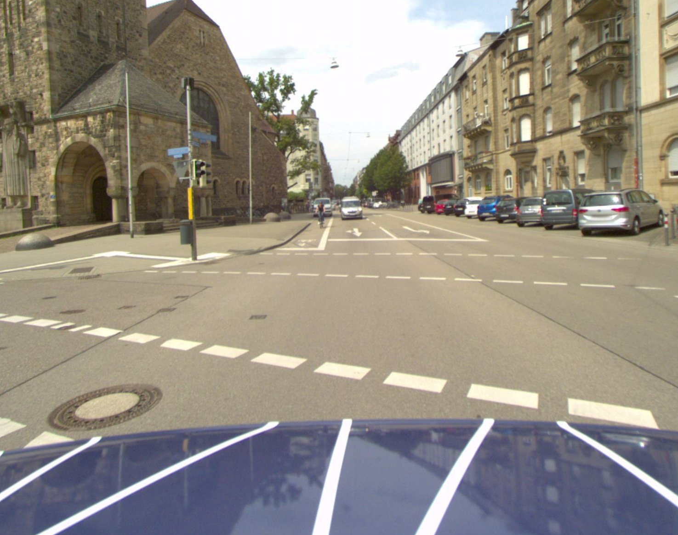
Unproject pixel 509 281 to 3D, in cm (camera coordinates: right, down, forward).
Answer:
(343, 26, 841)

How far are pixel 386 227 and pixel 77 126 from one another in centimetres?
1802

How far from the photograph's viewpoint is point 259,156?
43.7 meters

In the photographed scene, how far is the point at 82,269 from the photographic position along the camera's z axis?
42.5 feet

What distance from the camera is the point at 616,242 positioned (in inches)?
543

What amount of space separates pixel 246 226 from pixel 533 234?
679 inches

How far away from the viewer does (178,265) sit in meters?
13.3

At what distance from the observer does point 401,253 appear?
1335cm

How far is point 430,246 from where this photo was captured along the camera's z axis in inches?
581

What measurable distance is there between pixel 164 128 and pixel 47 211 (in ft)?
27.4

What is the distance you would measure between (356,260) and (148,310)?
636 cm

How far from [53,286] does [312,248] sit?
27.3 ft

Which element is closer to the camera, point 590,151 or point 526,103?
point 590,151

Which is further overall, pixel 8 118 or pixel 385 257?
pixel 8 118

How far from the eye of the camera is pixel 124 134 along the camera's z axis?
70.6 ft

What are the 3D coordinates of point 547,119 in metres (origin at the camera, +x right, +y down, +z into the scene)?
(15.40, -10.87, 29.30)

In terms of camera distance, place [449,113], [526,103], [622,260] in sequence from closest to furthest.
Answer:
[622,260] → [526,103] → [449,113]

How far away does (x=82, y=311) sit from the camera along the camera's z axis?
753cm

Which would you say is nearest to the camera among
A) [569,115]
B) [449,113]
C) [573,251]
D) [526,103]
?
[573,251]

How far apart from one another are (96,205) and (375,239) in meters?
20.1

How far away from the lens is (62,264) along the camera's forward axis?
13.9 m

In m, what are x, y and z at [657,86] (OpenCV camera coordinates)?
(15.20, -8.60, 18.59)

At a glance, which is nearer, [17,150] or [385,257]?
[385,257]
